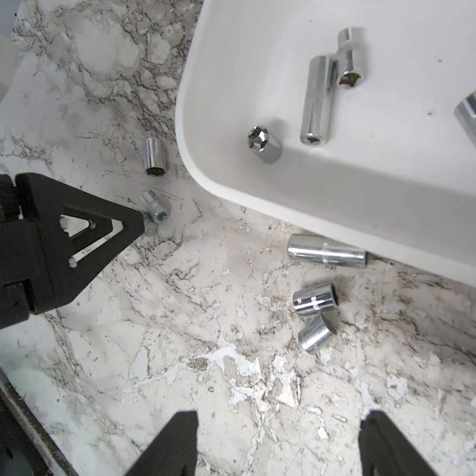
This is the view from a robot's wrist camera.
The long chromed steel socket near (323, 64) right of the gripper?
Yes
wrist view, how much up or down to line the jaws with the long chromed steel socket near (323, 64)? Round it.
Up 11 cm
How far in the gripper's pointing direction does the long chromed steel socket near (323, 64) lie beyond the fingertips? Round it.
16 cm
